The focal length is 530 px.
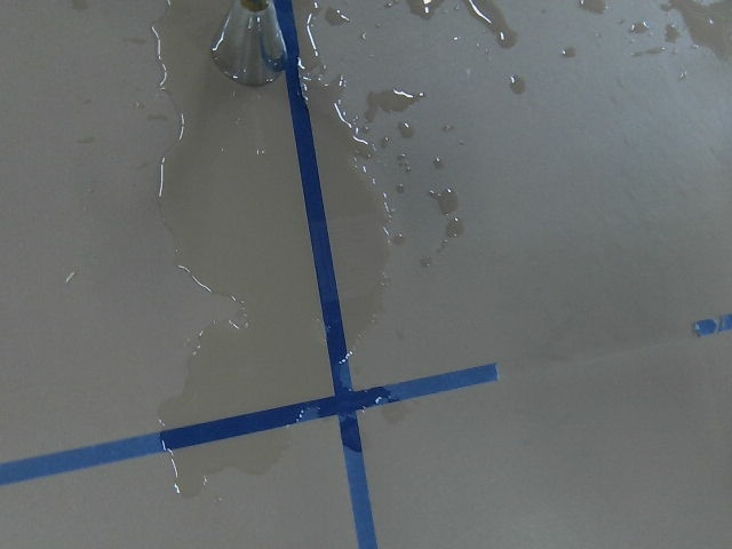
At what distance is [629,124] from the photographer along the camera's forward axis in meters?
0.36

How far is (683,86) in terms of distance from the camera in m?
0.38

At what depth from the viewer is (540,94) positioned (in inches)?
13.55

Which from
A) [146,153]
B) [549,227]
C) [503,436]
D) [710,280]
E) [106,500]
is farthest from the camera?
[710,280]

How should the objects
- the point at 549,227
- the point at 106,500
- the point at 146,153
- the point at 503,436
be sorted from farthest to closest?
1. the point at 549,227
2. the point at 503,436
3. the point at 146,153
4. the point at 106,500

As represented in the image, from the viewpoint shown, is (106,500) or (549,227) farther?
(549,227)

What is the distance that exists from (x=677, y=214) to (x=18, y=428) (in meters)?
0.41

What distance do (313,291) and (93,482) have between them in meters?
0.14

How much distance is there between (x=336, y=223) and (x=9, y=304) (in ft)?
0.55

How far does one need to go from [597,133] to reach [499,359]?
16.6 cm

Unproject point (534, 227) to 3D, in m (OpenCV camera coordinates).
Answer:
(0.105, -0.031, 0.332)

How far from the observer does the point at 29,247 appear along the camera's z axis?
26.1 centimetres

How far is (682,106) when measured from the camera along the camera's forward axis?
1.221 ft

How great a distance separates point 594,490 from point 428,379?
0.411 feet

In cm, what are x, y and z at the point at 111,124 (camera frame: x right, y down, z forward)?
(-13.3, -8.0, 27.7)

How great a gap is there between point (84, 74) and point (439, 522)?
30.6 centimetres

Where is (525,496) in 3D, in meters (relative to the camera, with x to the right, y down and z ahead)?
(0.092, 0.128, 0.309)

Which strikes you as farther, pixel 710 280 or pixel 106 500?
pixel 710 280

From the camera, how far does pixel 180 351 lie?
0.27 m

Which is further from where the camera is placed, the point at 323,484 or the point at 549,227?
the point at 549,227

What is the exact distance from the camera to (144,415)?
0.869 ft

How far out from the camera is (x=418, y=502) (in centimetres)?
29.4

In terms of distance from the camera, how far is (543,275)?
12.96 inches
